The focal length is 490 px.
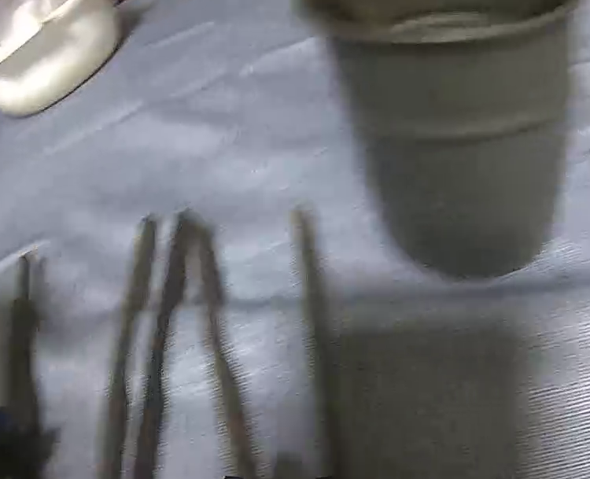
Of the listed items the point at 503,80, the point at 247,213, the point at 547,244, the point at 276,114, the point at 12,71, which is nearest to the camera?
the point at 503,80

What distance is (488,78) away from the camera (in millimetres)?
104

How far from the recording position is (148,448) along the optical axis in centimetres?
16.4

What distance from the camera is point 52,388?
19.9cm

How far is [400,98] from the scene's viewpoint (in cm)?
11.8

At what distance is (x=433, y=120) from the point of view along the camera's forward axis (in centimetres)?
11.9

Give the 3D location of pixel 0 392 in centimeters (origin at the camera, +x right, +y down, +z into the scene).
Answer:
(-15.5, 7.2, 21.1)

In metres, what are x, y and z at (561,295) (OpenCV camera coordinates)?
(0.094, 0.015, 0.153)

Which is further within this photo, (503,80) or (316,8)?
(316,8)

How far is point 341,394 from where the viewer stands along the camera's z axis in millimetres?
156

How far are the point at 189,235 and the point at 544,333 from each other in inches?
6.37

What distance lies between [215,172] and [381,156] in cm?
13.0

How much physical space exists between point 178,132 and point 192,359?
16.5cm

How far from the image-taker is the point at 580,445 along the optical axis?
12.0cm

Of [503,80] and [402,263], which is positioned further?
[402,263]

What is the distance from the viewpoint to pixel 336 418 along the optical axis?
0.151 metres

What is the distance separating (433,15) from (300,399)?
0.146 m

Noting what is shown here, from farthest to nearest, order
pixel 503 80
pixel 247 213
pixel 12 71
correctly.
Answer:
pixel 12 71 > pixel 247 213 > pixel 503 80

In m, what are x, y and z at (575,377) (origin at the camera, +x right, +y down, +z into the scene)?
(0.092, 0.039, 0.133)

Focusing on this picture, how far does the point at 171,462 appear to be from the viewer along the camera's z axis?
158 millimetres

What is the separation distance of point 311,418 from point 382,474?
32 mm

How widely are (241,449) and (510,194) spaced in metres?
0.121

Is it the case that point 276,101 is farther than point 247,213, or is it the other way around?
point 276,101
